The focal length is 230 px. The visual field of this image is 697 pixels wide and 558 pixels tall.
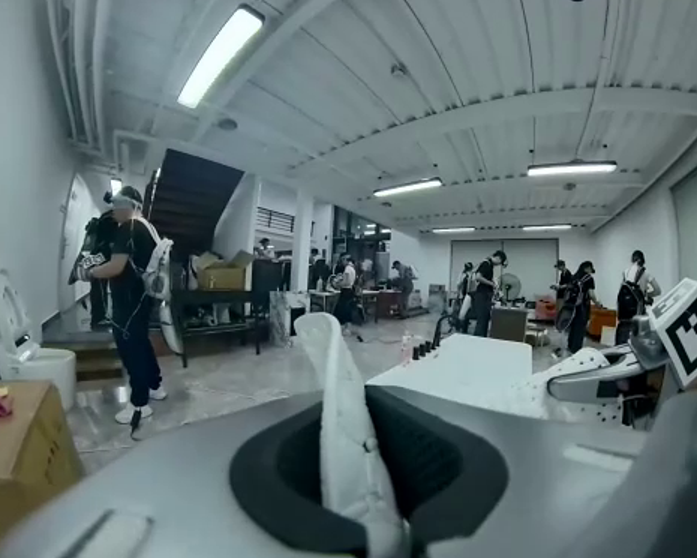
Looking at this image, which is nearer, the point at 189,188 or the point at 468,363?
the point at 468,363

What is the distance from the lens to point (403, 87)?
1.765 meters

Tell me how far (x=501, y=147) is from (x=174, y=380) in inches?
187.86

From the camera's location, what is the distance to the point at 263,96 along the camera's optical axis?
194.4 cm

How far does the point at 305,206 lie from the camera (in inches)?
158.44

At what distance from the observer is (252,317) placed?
11.258 feet

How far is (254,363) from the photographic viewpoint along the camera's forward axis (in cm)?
259.8

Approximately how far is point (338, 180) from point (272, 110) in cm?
212.2

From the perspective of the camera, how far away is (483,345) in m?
1.749

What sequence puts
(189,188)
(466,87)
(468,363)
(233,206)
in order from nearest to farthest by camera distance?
(468,363) → (466,87) → (189,188) → (233,206)

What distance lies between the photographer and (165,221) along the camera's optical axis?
11.205 feet

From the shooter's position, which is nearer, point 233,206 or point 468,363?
point 468,363

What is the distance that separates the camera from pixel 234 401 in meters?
1.719

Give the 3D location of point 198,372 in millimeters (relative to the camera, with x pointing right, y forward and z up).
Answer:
(-1643, 2135, -1024)

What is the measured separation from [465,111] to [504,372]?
2457 millimetres

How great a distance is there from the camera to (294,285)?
13.124 ft

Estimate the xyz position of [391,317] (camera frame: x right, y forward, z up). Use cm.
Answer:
(116.5, 595.7, -103.6)

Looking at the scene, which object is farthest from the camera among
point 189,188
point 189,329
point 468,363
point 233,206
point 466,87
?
point 233,206

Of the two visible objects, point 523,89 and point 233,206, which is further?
point 233,206

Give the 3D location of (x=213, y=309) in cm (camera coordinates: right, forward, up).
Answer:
(-176.6, 272.2, -40.4)

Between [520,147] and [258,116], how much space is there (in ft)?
11.169

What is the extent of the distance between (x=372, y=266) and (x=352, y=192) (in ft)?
6.255

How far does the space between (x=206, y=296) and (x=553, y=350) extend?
17.827 ft
